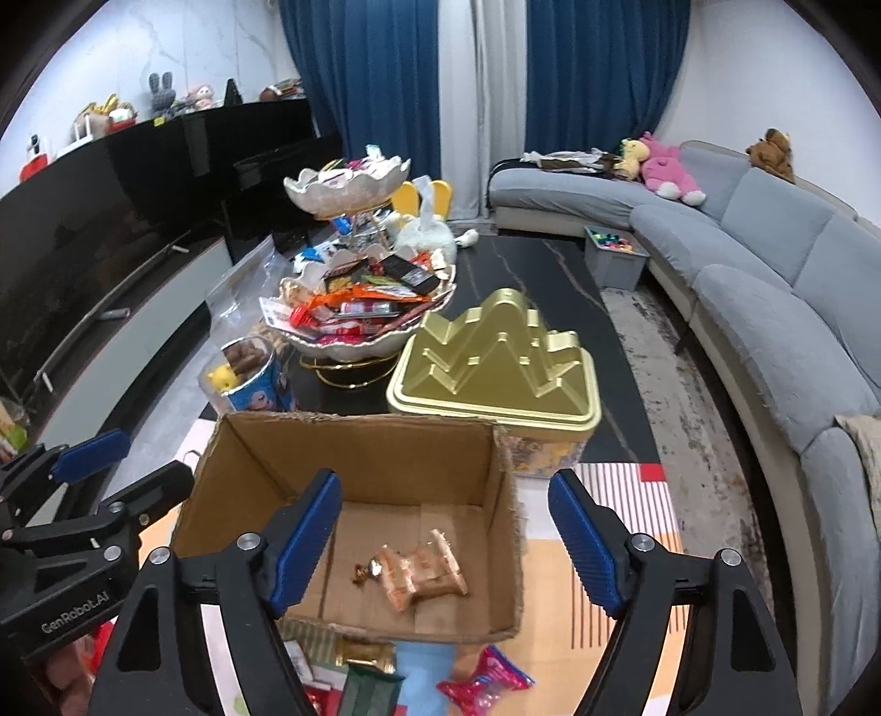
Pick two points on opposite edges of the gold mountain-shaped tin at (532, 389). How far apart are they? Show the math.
True span ≈ 18.9 cm
Opposite edges: (418, 331), (598, 423)
Apparent span = sqrt((598 - 418)^2 + (423 - 331)^2) = 202 px
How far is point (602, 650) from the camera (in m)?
0.216
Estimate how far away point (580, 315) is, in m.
0.595
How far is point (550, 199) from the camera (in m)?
1.461
